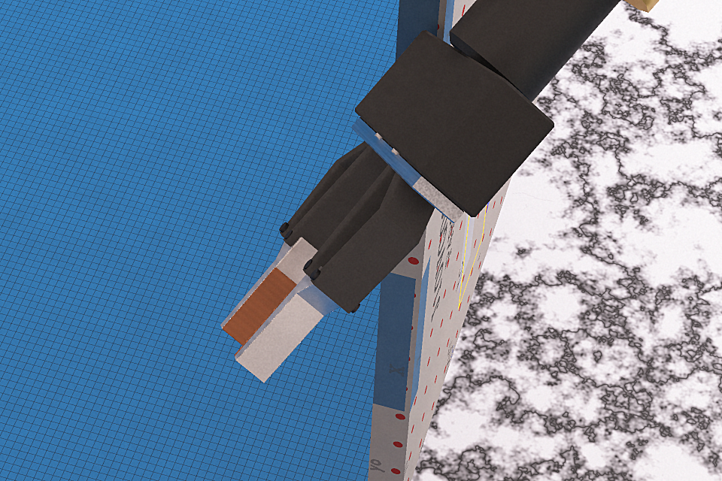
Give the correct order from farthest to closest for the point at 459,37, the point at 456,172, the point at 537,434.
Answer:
the point at 537,434 > the point at 459,37 > the point at 456,172

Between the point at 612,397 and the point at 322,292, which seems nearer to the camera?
the point at 322,292

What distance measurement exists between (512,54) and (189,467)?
1.493 meters

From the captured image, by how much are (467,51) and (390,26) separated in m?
1.853

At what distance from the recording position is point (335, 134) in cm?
254.3

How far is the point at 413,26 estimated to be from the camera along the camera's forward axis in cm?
89.7

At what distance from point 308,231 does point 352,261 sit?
0.228 feet

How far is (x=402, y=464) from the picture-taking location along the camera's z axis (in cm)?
115.7

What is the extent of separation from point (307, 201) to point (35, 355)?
150.4cm

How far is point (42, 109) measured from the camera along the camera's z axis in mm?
2554

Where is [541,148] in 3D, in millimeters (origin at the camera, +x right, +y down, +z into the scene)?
(114, -59, 1364)

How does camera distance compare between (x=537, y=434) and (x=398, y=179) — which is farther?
(x=537, y=434)

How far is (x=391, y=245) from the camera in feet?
2.576

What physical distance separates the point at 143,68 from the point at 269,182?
236 mm

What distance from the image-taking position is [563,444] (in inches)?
48.26

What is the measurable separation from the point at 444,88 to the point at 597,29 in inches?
25.22

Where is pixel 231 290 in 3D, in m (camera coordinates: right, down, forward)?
(-0.145, 0.056, 2.395)

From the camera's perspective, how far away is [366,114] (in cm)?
87.1

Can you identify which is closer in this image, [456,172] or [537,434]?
[456,172]

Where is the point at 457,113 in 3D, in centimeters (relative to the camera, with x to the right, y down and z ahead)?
(3.5, -4.6, 77.4)

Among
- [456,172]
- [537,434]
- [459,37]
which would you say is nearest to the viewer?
[456,172]

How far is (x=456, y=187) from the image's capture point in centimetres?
76.3

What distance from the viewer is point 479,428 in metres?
1.231
